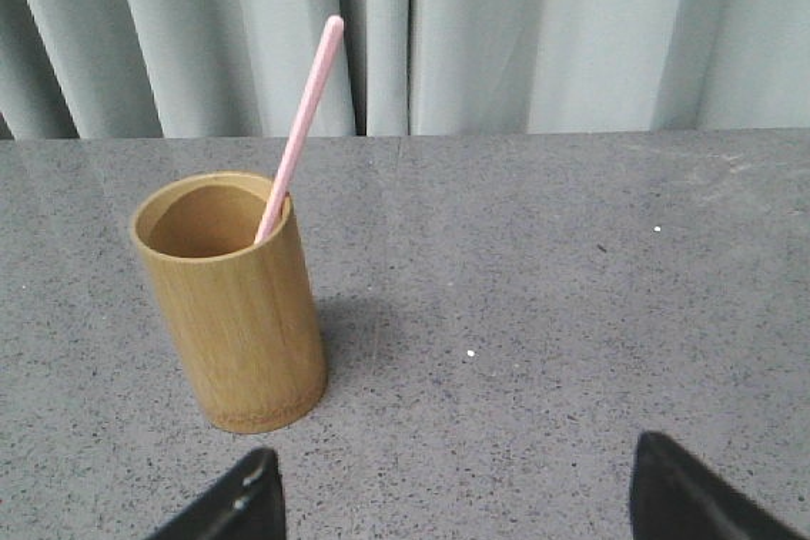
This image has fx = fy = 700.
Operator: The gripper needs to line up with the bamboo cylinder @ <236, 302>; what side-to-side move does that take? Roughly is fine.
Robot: For the bamboo cylinder @ <236, 302>: 11 centimeters to the left.
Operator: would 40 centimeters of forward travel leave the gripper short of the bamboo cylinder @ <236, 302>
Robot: No
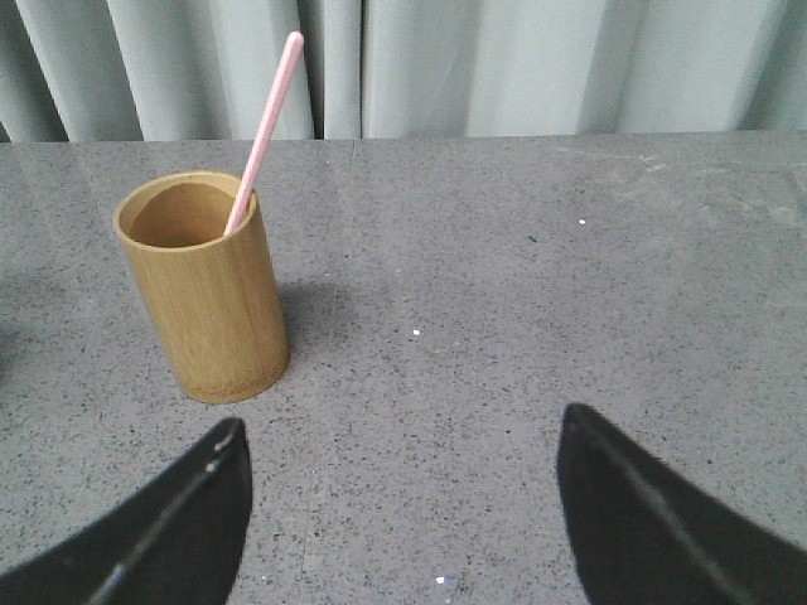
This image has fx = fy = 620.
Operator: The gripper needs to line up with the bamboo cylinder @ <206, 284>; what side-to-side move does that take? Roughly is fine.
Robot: For the bamboo cylinder @ <206, 284>: 11 centimeters to the left.
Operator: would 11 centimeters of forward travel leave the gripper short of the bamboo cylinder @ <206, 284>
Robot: Yes
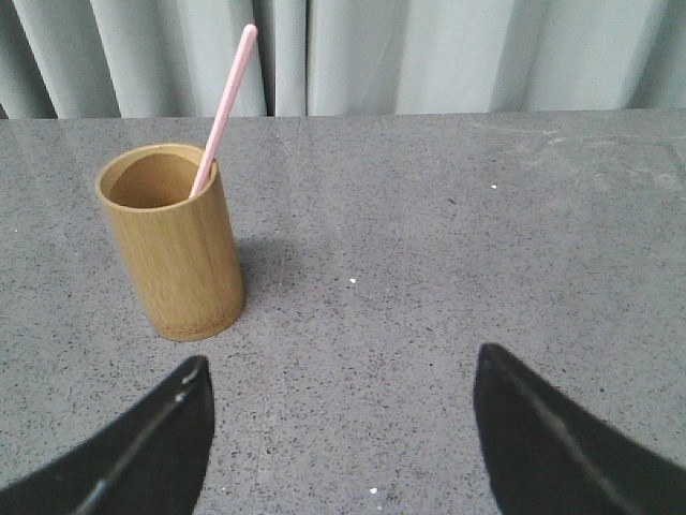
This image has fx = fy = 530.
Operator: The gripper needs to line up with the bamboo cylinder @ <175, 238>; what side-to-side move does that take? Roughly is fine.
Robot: For the bamboo cylinder @ <175, 238>: 11 centimeters to the left.
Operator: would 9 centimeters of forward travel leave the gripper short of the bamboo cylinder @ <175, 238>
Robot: Yes
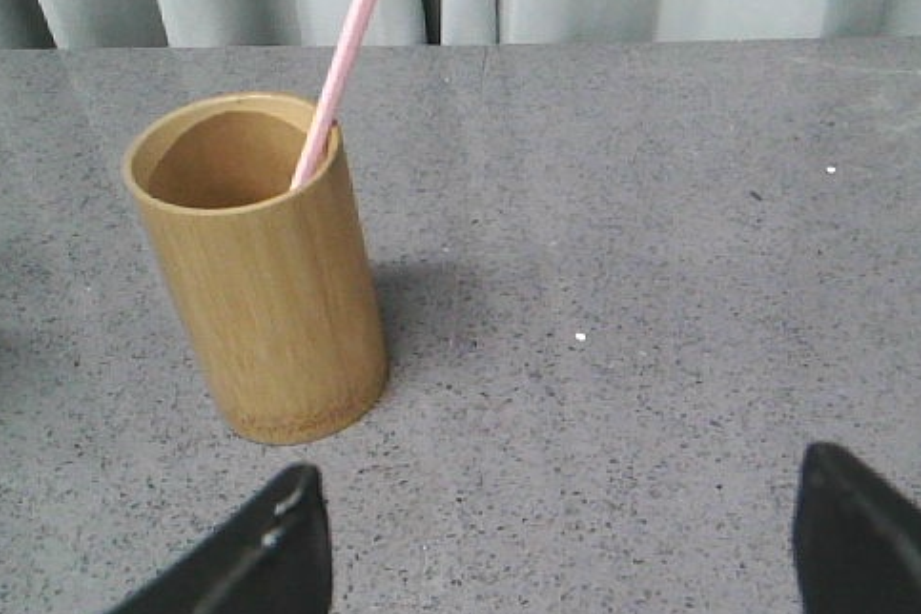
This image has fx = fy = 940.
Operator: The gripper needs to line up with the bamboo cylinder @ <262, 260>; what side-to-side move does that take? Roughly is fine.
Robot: For the bamboo cylinder @ <262, 260>: 11 centimeters to the left.
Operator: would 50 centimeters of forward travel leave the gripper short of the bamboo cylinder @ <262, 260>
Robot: No
